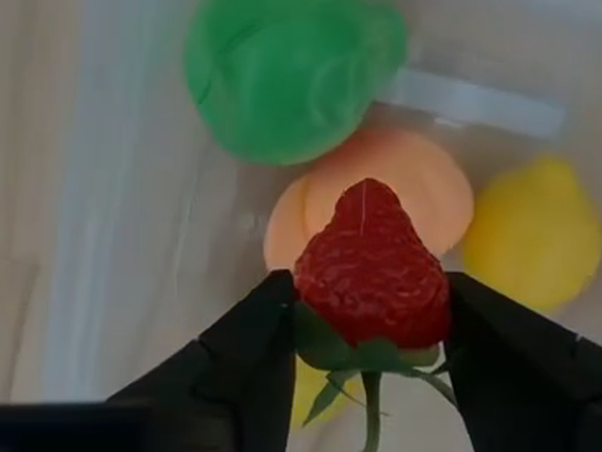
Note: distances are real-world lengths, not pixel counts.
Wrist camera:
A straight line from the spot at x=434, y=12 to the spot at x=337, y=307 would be 4.5 inches long.
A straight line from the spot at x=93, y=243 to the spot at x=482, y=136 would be 5.4 inches long.
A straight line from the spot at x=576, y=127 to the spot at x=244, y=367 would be 6.6 inches long.
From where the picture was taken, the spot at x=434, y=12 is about 6.4 inches away.
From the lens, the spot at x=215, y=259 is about 7.6 inches away.
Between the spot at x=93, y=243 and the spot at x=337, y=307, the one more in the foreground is the spot at x=337, y=307.
